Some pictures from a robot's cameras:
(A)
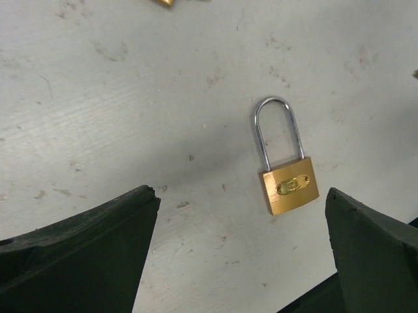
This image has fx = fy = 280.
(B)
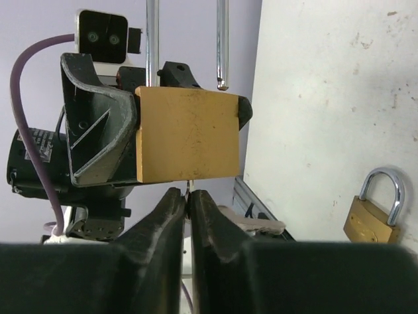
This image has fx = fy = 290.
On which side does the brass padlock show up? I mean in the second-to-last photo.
Right.

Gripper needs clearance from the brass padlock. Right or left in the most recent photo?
Left.

